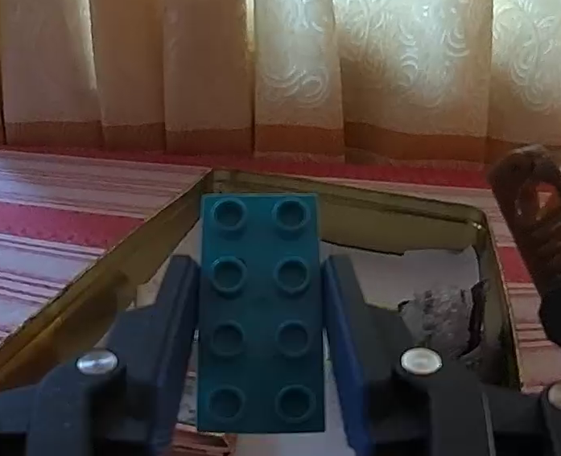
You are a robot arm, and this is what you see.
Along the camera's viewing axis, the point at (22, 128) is 19.6 inches out.
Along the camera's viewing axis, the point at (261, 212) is 5.0 inches out.
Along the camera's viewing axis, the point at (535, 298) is 12.1 inches out.
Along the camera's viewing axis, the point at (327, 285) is 4.5 inches out.
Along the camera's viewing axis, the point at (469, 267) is 12.3 inches out.
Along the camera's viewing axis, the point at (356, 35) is 18.8 inches out.
